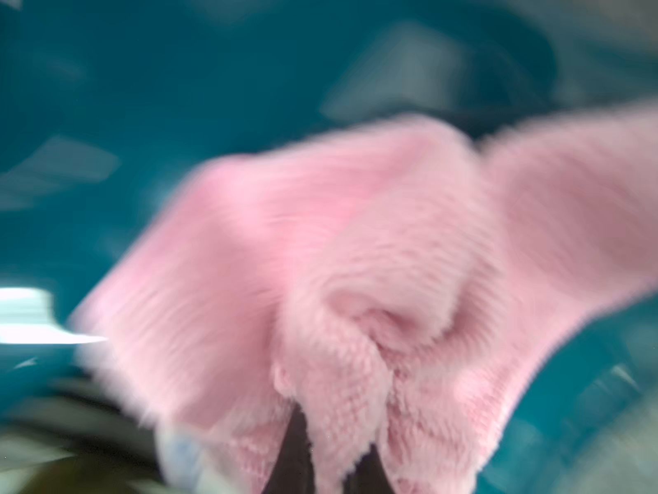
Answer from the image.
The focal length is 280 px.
pixel column 288, row 448 camera range: 6.4 centimetres
straight-line distance pixel column 339, row 475 to pixel column 369, row 478: 0.7 centimetres
pixel column 448, row 451 distance from viewpoint: 7.0 centimetres
pixel column 460, row 433 range from camera: 8.1 centimetres
pixel column 460, row 433 → pixel column 443, row 403 length: 0.8 centimetres
